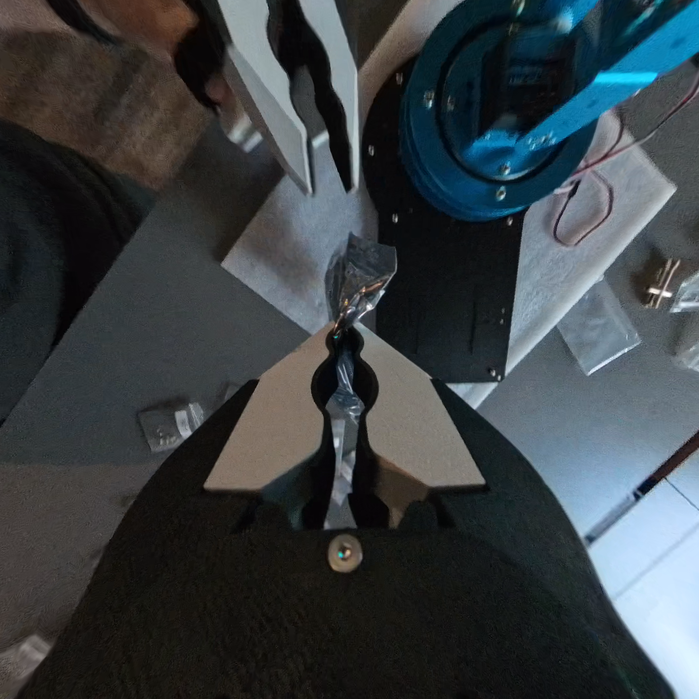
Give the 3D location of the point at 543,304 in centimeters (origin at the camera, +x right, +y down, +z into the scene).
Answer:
(18.7, -4.4, 28.2)

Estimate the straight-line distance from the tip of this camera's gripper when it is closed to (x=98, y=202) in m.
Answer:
0.343

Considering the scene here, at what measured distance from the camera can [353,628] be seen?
1.66 inches

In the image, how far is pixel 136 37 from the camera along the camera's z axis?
0.187m

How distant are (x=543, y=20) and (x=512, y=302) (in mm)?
185

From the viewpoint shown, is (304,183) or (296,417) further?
(304,183)

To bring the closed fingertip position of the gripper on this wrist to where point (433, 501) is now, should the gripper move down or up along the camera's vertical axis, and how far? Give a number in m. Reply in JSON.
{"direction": "down", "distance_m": 0.046}

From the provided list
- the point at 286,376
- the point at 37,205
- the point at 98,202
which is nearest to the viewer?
the point at 286,376

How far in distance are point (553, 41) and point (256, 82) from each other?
152 millimetres

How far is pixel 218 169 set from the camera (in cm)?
24.3

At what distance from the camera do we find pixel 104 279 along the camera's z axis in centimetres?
25.3

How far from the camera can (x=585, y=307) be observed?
28.7 centimetres

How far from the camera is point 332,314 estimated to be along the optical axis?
129mm

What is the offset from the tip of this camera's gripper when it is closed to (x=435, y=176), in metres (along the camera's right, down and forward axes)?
(0.055, -0.094, 0.029)

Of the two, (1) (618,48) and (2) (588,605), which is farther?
(1) (618,48)

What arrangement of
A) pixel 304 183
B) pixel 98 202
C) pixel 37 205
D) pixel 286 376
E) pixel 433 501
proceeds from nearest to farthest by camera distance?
1. pixel 433 501
2. pixel 286 376
3. pixel 304 183
4. pixel 37 205
5. pixel 98 202

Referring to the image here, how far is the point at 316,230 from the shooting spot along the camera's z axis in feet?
0.836

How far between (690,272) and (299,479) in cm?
42.8

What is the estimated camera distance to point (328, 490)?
30.5 centimetres

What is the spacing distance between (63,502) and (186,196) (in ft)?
1.057

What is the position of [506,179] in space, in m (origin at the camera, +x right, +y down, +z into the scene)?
(0.100, -0.108, 0.187)

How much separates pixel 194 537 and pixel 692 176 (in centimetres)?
45.4

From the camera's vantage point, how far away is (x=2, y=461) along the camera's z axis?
27.9 cm

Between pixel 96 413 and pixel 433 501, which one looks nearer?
pixel 433 501

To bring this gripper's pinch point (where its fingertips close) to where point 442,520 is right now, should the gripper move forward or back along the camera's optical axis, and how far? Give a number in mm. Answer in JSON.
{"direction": "back", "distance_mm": 93}

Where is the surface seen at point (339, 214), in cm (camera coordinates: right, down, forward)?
(-0.8, -11.7, 25.3)

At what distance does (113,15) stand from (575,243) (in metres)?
0.385
